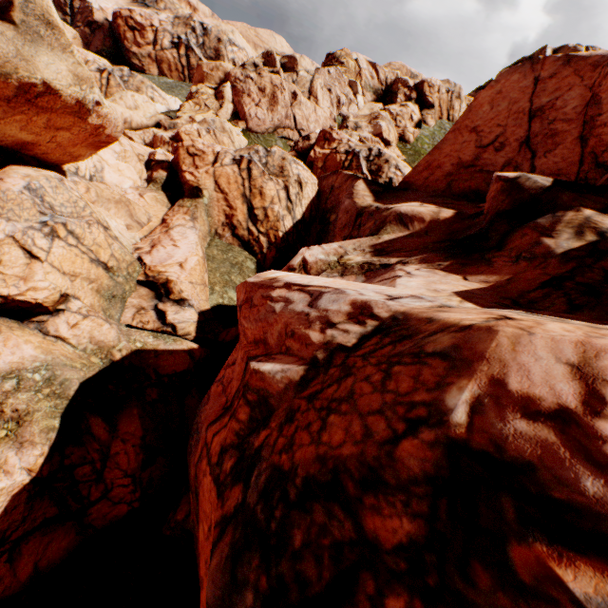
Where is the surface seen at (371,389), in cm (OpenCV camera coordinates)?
(102, 129, 455)

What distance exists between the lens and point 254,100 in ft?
111

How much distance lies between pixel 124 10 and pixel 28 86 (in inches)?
3481

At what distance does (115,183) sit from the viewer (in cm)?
2145

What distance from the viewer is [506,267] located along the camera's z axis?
10031 mm

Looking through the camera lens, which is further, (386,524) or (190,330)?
(190,330)

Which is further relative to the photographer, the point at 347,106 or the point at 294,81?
the point at 347,106

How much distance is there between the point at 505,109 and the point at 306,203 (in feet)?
52.6

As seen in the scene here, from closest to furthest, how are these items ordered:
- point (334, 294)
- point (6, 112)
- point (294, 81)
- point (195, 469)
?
point (334, 294) → point (195, 469) → point (6, 112) → point (294, 81)

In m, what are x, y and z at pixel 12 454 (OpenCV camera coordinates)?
(-9.17, 4.74, 9.58)

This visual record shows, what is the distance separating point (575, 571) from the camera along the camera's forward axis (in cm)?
224

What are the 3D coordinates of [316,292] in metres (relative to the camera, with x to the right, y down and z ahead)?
(0.34, -0.32, 8.13)

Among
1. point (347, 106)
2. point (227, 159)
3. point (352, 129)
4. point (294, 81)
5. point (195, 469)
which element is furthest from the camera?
point (347, 106)

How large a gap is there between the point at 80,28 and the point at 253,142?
262ft

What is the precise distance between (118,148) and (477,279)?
2518cm

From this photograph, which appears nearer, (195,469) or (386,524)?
(386,524)

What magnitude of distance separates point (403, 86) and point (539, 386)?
6126 cm

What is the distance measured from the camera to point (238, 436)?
633 cm

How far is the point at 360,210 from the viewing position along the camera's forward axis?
68.1ft

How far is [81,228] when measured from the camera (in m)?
13.8

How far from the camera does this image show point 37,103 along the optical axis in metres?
12.2

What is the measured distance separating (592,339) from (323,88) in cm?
4802

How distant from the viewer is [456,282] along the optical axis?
9883 mm
